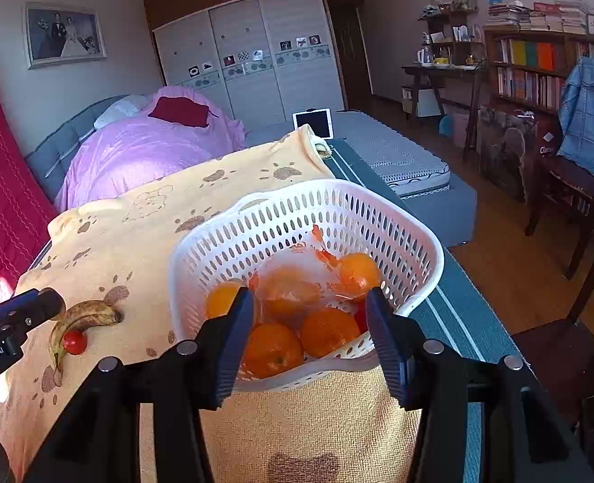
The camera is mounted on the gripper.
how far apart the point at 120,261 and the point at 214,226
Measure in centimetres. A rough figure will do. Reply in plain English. It comes to 21 centimeters.
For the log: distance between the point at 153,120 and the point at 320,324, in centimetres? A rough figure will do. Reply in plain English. Best guess: 162 centimeters.
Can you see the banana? yes
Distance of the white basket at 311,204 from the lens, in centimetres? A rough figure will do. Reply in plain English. 26 centimeters, roughly.
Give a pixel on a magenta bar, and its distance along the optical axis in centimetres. This image doesn't seem to have a magenta bar in it.
